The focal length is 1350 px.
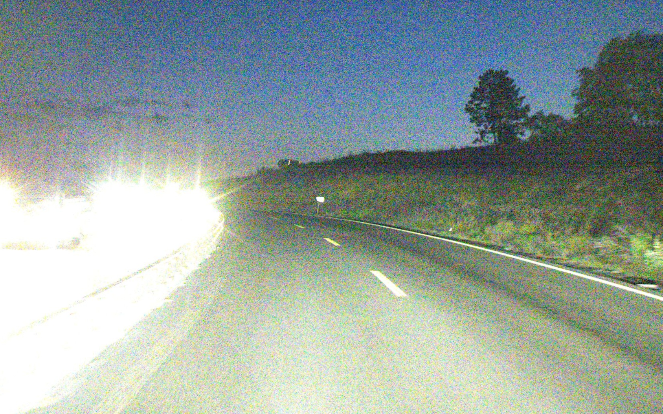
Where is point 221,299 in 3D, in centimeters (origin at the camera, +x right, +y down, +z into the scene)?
(-157, 131, 1932)

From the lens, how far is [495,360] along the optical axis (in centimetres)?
1257

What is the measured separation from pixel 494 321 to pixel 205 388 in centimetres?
667

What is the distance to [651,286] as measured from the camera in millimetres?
24082

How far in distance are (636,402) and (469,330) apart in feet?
16.7

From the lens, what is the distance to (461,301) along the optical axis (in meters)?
19.5

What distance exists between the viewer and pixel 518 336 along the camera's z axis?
1483 cm

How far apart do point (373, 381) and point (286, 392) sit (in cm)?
99

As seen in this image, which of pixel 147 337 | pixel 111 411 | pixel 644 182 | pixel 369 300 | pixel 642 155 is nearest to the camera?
pixel 111 411

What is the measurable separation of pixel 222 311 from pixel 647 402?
7.96 meters

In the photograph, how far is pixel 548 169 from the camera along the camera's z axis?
77506 millimetres

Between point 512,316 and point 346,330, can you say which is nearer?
point 346,330

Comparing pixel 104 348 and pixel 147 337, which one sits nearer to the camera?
pixel 104 348

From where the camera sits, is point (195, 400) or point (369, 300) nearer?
point (195, 400)

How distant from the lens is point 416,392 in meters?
10.4

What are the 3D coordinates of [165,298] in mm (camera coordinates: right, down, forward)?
(-2118, 1156, 17189)

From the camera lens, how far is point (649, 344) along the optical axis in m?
14.1

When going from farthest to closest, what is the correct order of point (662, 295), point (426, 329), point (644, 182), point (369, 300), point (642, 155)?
point (642, 155) → point (644, 182) → point (662, 295) → point (369, 300) → point (426, 329)

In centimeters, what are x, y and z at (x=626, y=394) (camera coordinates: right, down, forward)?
(231, 146, 1057)

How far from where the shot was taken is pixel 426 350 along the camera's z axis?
43.6 feet

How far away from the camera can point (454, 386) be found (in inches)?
424

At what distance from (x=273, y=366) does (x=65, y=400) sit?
2.46 metres

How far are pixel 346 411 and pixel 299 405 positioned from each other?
0.39m
